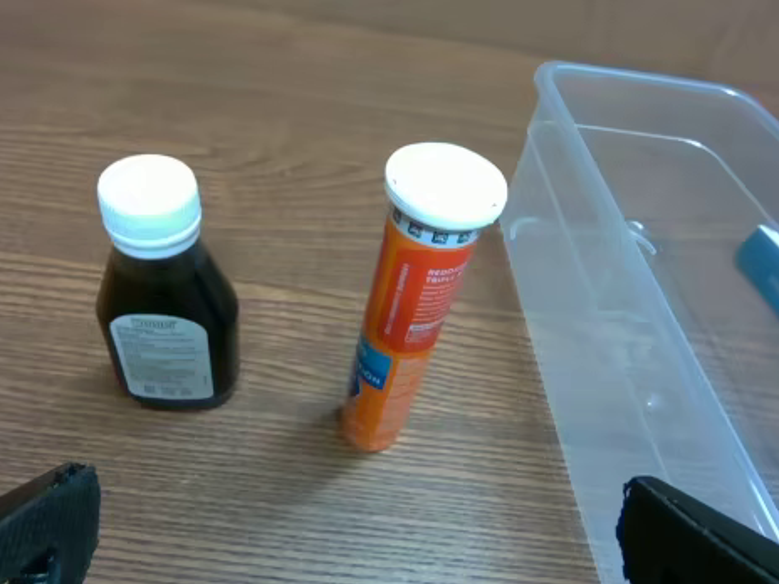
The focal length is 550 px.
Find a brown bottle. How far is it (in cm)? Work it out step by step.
Pixel: (167, 299)
Edges: (103, 281), (229, 281)
Span in the image = 229 − 103 = 126 px
Real span ≈ 4.3 cm
Depth = focal length × real span ÷ span in the image = 550 × 4.3 ÷ 126 = 18.8 cm
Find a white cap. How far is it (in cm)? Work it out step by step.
Pixel: (148, 190)
Edges: (149, 155), (149, 257)
Span in the image = 257 − 155 = 102 px
Real span ≈ 3.3 cm
Depth = focal length × real span ÷ span in the image = 550 × 3.3 ÷ 102 = 17.8 cm
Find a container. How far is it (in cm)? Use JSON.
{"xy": [697, 403], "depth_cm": 16.3}
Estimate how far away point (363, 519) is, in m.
0.22
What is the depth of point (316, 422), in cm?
24.4
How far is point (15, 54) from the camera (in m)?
0.42
